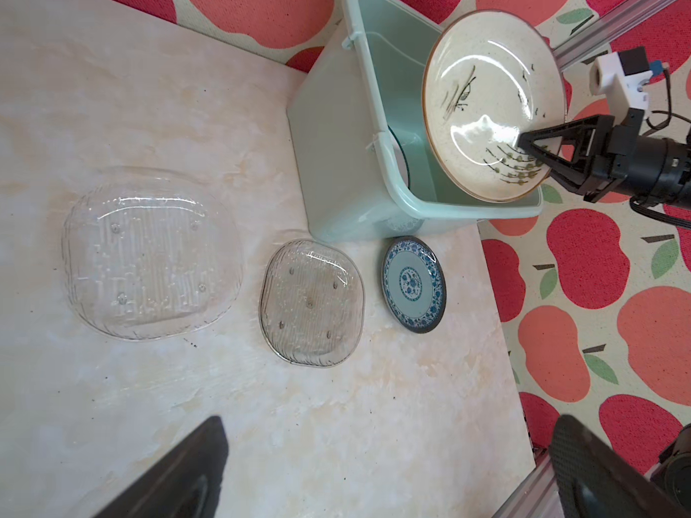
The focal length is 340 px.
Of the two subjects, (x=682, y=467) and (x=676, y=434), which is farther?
(x=676, y=434)

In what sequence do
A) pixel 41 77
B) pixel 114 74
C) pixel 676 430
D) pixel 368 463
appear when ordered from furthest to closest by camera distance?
pixel 676 430 > pixel 368 463 > pixel 114 74 > pixel 41 77

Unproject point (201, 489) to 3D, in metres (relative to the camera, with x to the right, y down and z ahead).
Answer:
(-0.034, 0.052, 0.090)

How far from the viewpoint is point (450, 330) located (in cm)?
59.1

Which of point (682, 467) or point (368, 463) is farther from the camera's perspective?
point (368, 463)

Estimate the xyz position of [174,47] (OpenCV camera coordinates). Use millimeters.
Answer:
(-200, -238, 419)

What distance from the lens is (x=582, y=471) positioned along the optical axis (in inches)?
3.00

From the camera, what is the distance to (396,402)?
486 millimetres

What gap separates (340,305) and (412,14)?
36.2 cm

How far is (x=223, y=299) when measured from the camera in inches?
15.24

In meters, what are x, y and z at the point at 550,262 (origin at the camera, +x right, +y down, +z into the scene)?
(0.439, 0.006, 0.662)

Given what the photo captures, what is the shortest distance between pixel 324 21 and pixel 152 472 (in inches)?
21.27

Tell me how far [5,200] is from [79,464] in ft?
0.675

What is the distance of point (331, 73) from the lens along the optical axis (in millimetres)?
378

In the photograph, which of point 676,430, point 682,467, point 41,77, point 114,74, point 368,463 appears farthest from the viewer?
point 676,430

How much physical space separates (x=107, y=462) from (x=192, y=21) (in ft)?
1.512

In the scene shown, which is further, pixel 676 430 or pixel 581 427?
pixel 676 430

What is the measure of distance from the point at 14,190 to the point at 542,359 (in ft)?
2.749

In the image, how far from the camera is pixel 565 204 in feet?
2.060

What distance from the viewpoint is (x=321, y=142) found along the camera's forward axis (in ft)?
1.366

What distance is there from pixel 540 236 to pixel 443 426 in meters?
0.424

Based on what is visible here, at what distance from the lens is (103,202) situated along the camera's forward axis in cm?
34.5

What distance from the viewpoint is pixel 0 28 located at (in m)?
0.331
